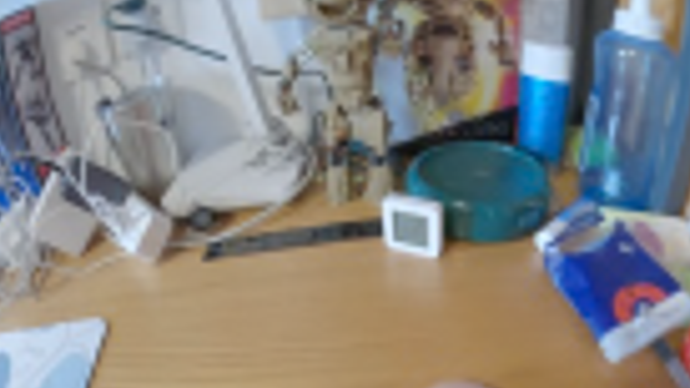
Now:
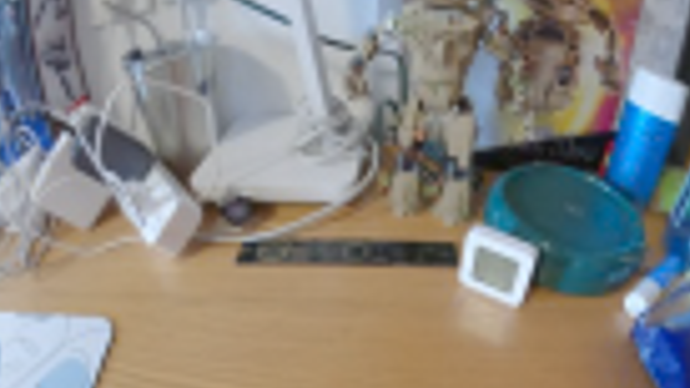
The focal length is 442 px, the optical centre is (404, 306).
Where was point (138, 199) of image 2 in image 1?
[120, 218]
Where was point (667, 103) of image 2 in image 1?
[557, 67]
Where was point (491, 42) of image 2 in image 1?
[385, 46]
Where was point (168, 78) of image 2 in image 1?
[134, 116]
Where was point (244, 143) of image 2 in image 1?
[203, 166]
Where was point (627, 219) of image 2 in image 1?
[531, 172]
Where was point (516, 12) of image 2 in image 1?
[410, 18]
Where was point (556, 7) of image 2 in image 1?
[445, 6]
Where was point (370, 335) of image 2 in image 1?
[313, 295]
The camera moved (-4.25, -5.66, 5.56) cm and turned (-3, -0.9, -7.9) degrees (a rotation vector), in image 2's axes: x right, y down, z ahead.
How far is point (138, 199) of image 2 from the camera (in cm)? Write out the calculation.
Same point in image 1: (120, 218)
Lens distortion: too large to triangulate
Depth by eye ≈ 32.0 cm
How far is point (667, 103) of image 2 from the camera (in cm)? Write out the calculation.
Same point in image 1: (557, 67)
Lens distortion: too large to triangulate
Depth by eye ≈ 30.7 cm
